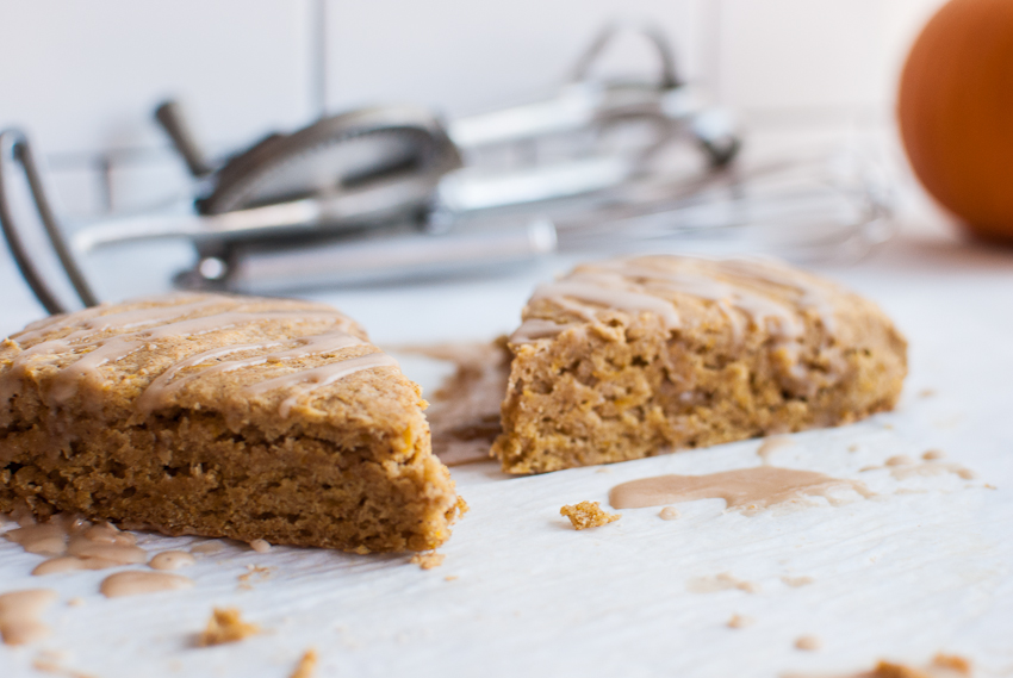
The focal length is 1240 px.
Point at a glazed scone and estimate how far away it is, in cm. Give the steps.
Pixel: (689, 360)
Edges: (510, 381), (900, 335)
Span in pixels = √((900 − 510)² + (381 − 335)²) = 393 px
Actual span ≈ 9.4 cm
Depth = focal length × actual span ÷ span in pixels = 1240 × 9.4 ÷ 393 = 29.7 cm
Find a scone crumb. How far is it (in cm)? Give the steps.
Pixel: (225, 628)
Edges: (197, 638), (258, 626)
Span in pixels = √((258 − 197)² + (638 − 626)²) = 62 px
Actual span ≈ 1.1 cm
Depth = focal length × actual span ÷ span in pixels = 1240 × 1.1 ÷ 62 = 22.0 cm
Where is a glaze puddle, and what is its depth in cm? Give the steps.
Pixel: (733, 487)
Edges: (609, 492), (864, 485)
Span in pixels = √((864 − 609)² + (492 − 485)²) = 255 px
Actual span ≈ 5.6 cm
Depth = focal length × actual span ÷ span in pixels = 1240 × 5.6 ÷ 255 = 27.2 cm
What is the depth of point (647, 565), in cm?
24.1
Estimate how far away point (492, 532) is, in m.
0.254
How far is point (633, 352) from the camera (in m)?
0.289
